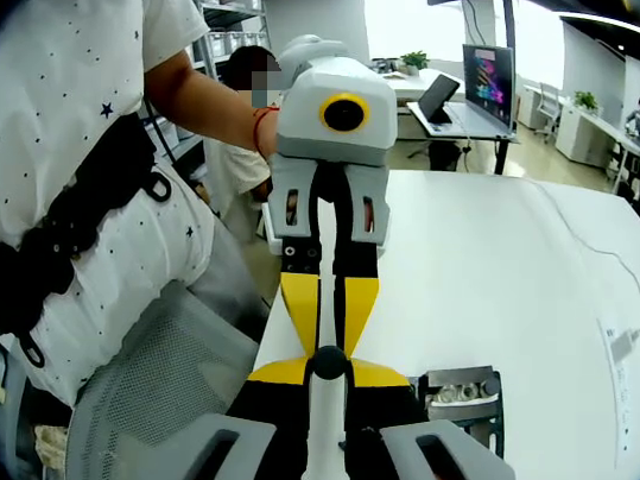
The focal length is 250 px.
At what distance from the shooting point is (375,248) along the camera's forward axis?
15.4 centimetres

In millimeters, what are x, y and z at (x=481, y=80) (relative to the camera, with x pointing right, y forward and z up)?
(507, 552, 501)

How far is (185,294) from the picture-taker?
261mm

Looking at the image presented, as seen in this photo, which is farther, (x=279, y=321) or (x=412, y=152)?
(x=412, y=152)

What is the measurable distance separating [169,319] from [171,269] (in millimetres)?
62

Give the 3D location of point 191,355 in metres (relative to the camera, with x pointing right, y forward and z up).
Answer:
(-0.155, 0.254, -0.140)

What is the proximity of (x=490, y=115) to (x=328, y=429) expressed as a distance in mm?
850

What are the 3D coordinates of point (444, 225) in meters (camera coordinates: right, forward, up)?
(0.240, 0.445, 0.028)

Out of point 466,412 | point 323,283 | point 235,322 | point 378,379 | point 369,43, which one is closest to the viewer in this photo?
point 378,379

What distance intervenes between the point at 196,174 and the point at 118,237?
176.6cm

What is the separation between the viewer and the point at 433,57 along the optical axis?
9.594 feet

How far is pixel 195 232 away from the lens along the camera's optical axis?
26.7 cm

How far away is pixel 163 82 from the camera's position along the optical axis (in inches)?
9.78

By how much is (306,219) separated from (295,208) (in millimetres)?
11

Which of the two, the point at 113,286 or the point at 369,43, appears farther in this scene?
the point at 369,43

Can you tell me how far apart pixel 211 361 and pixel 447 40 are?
179.97 inches

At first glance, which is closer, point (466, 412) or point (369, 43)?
point (466, 412)

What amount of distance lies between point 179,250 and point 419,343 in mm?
310

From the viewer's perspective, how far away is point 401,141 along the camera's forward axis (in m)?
2.71

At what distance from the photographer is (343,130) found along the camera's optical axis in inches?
5.52

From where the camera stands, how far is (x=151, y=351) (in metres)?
0.21

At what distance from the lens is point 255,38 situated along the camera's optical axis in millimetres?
2030

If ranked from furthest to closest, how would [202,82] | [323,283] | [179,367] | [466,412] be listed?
[323,283] → [202,82] → [179,367] → [466,412]
